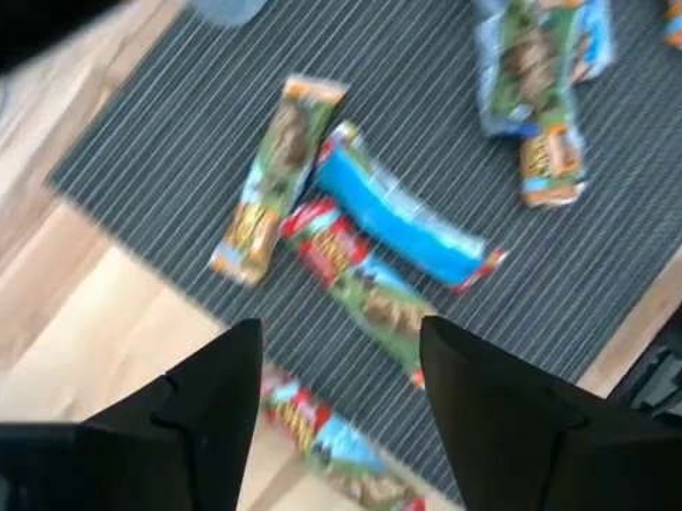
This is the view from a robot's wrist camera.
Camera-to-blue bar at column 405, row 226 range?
28.7 cm
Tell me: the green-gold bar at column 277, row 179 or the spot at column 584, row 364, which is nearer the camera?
The green-gold bar at column 277, row 179
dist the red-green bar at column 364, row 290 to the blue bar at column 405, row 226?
4.7 cm
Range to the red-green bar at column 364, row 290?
28.7 cm
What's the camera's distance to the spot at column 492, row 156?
31.4 cm
